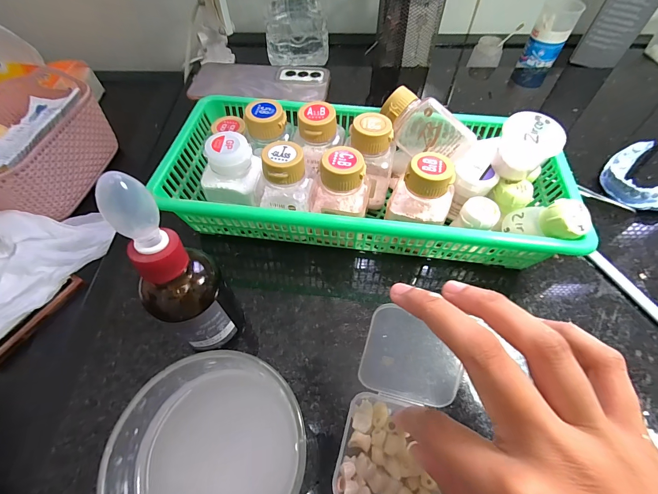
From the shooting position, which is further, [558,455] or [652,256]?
[652,256]

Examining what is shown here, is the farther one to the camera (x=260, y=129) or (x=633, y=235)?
(x=633, y=235)

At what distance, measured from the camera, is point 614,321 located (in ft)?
0.757

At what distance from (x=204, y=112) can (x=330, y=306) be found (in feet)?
0.647

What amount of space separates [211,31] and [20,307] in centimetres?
37.0

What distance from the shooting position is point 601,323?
0.755 feet

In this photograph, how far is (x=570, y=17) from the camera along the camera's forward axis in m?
0.389

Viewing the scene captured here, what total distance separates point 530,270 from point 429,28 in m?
0.329

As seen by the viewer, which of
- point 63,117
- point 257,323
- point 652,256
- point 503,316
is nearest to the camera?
point 503,316

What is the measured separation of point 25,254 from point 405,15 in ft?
1.549

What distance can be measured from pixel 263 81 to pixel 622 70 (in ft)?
1.776

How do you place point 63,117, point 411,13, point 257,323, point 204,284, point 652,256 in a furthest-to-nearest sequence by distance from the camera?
point 411,13, point 63,117, point 652,256, point 257,323, point 204,284

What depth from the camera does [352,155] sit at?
0.714 feet

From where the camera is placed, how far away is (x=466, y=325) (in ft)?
0.437

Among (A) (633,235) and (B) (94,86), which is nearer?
(A) (633,235)

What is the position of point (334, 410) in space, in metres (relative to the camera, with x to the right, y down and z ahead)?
(0.003, 0.101, 0.200)

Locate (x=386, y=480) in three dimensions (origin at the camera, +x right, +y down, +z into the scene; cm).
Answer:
(3.1, 12.6, 17.4)

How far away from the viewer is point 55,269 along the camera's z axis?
305 mm

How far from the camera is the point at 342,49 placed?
52.4 cm

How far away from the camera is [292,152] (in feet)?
0.720

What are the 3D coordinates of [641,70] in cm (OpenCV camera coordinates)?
(45.7, -25.8, 47.3)

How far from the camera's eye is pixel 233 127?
0.271 metres

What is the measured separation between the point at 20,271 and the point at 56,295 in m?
0.035
